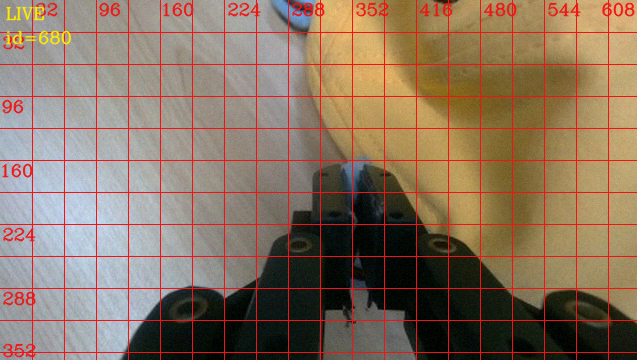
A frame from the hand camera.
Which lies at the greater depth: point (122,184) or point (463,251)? point (122,184)
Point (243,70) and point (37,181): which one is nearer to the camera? point (37,181)
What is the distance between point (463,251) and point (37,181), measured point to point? 15cm
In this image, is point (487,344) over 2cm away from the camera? yes
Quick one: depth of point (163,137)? 14cm
